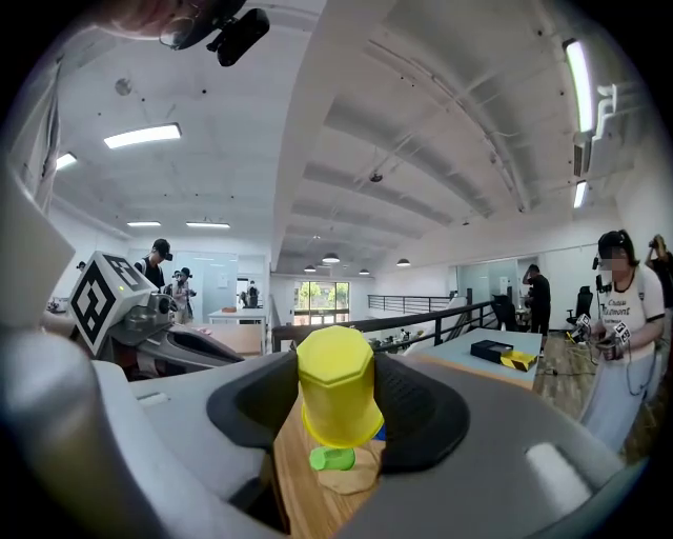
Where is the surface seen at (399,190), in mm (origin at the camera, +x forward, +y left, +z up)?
(3776, -1638, 2207)

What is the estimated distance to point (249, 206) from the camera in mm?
3991

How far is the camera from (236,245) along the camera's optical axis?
4714 mm

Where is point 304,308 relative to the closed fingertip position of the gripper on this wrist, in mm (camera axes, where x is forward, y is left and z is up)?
(6306, 1338, -1410)

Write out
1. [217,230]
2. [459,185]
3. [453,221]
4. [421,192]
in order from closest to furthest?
[459,185]
[421,192]
[217,230]
[453,221]

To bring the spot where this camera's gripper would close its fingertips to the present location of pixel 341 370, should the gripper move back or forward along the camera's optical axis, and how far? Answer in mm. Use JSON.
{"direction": "back", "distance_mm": 22}

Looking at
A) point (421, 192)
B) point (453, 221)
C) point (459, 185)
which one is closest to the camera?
point (459, 185)

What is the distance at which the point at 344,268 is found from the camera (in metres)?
7.09

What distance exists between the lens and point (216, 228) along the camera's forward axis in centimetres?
437.9

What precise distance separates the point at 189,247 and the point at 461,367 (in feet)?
21.87

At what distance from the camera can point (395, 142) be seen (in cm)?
221.8

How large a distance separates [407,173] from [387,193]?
905mm

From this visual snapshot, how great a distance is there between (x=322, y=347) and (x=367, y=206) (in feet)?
16.73

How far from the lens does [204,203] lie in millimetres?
3582

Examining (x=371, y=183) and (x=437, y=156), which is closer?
(x=437, y=156)

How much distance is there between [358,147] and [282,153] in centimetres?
227.1

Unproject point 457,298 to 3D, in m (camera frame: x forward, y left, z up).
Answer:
(4.237, -3.759, -0.775)

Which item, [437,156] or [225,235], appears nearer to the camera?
[437,156]

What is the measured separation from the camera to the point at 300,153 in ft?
3.12

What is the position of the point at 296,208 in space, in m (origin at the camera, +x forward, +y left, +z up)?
(4.360, 1.191, 1.872)

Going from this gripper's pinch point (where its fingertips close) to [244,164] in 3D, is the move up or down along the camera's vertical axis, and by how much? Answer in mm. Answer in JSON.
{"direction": "up", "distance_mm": 2333}

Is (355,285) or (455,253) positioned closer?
(455,253)

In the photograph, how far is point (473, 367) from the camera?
2.356 feet

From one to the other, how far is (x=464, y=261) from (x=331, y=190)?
514.4 cm

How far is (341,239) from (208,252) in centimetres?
473.4

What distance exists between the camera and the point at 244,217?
463.0 centimetres

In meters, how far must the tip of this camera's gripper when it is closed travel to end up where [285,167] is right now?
1.38
